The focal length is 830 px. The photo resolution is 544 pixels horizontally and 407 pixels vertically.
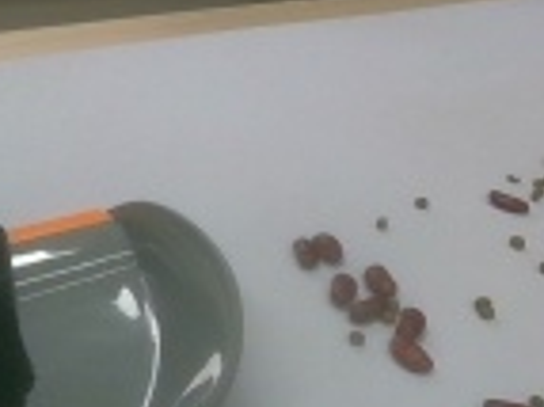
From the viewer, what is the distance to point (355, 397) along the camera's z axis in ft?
0.768

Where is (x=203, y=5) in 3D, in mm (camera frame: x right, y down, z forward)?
(-139, -407, 1714)

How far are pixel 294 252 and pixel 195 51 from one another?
0.207m

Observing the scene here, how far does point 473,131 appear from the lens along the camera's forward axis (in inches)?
15.97

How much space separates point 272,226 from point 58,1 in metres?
1.369

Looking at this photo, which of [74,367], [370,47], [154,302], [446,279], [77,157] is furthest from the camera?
[370,47]

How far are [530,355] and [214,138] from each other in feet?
0.582

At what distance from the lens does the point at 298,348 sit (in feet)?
0.828

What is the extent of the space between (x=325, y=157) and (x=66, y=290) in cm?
14.5

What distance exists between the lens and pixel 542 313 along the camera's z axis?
276 mm

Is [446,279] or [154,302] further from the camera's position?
[446,279]

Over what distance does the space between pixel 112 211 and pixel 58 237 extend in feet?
0.066

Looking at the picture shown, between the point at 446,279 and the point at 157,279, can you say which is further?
the point at 446,279

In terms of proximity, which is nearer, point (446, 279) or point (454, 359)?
point (454, 359)

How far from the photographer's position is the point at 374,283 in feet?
0.921

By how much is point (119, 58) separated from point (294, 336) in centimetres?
24.0

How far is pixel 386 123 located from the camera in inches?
15.97

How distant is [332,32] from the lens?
52.0 centimetres

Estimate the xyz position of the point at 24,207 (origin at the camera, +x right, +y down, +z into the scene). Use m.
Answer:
(-0.091, 0.001, 0.310)

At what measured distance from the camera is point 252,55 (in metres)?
0.474

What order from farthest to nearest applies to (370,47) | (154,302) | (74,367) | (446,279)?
(370,47) > (446,279) > (154,302) > (74,367)

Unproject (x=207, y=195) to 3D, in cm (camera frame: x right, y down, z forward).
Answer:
(-2.5, -0.3, 32.9)

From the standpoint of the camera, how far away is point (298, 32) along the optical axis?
1.682 ft
